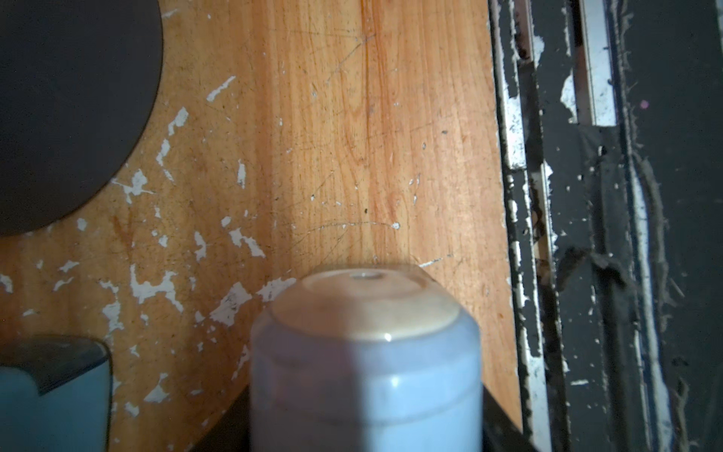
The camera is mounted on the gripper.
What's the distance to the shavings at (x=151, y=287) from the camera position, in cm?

Approximately 13.4cm.

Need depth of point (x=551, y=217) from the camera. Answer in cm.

I'd estimate 13.3cm.

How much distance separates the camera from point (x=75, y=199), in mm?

Point (x=75, y=199) sits about 129mm away.

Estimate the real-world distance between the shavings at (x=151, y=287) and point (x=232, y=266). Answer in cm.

Straight line: 4.5cm.

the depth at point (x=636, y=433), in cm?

Depth: 12.8cm.

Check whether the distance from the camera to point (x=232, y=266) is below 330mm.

Yes.

